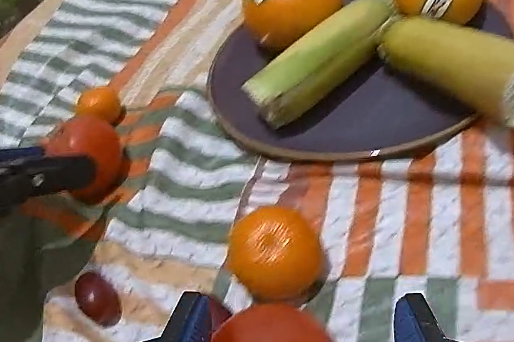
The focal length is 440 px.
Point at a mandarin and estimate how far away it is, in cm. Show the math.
Position in the image: (275, 251)
Endpoints: (227, 251), (326, 257)
Apparent size = √((326 − 227)² + (257 − 251)²) = 99 px
True size ≈ 3.9 cm
Distance = focal length × true size ÷ apparent size = 440 × 3.9 ÷ 99 = 17.3 cm
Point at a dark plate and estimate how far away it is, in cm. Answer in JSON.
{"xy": [370, 118], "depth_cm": 23.0}
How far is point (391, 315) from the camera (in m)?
0.16
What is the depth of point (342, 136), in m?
0.22
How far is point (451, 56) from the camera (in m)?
0.19
